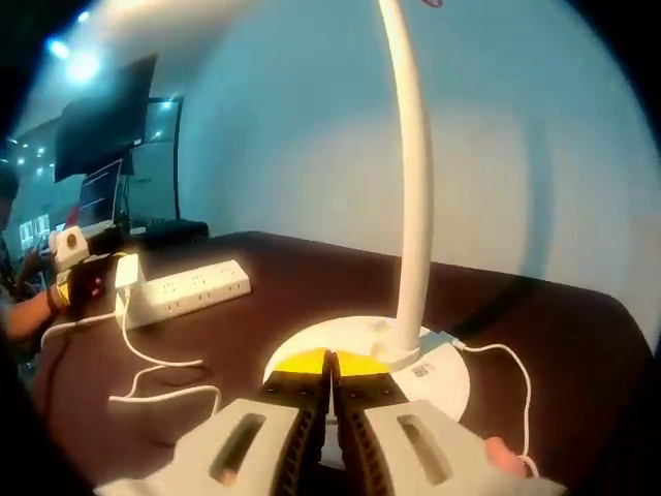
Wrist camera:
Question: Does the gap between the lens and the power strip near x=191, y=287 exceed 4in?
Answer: Yes.

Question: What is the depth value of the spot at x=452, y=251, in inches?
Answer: 14.5in from the camera.

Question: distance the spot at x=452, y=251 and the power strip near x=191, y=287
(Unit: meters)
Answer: I get 0.433m.

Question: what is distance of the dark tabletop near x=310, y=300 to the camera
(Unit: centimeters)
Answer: Close to 27.4cm.

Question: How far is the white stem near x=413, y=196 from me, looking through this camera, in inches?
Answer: 4.5in, roughly.

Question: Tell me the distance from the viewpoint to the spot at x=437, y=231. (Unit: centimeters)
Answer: Somewhere near 38.2cm.

